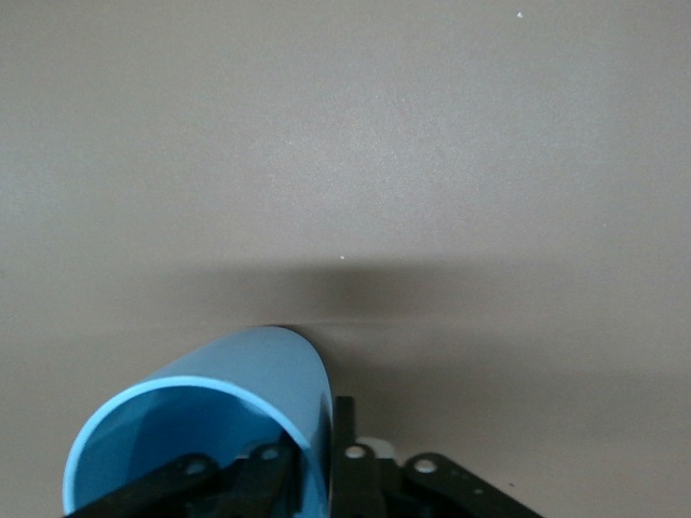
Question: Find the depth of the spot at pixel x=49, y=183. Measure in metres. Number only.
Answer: 0.221

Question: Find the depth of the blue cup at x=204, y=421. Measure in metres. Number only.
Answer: 0.193

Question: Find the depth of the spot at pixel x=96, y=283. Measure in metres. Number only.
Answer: 0.226

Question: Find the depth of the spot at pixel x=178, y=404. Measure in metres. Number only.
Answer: 0.179

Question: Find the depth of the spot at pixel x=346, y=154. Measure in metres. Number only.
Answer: 0.213

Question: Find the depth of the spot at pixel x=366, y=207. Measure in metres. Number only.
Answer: 0.215

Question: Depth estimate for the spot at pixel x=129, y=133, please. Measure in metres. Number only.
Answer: 0.216

